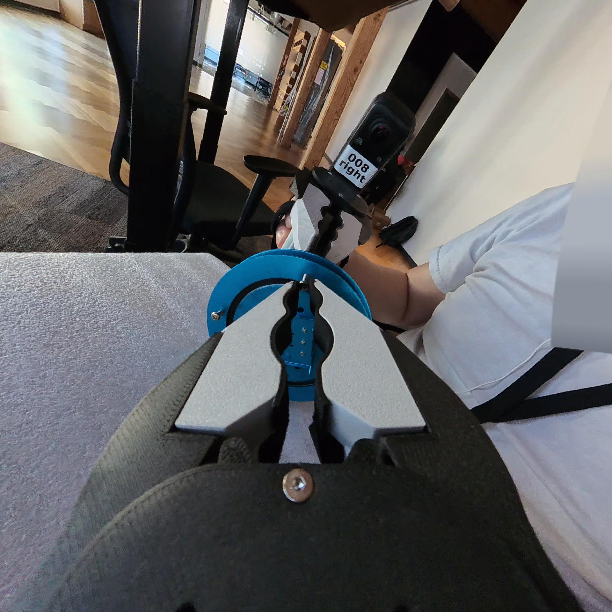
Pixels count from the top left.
Estimate the distance that separates the black chair @ (231, 198) and the white sleeve @ (469, 249). Use metres. Round it. Answer: 1.0
how far apart the spot at pixel (521, 370) and the spot at pixel (558, 27)
Use metres. Round it. Answer: 3.7
what is distance of the black chair @ (231, 198) to the camera
Use metres. Round it. Answer: 1.1
Where along the depth axis is the white sleeve @ (469, 249), counting from the camera, in metres? Round it. Answer: 0.3
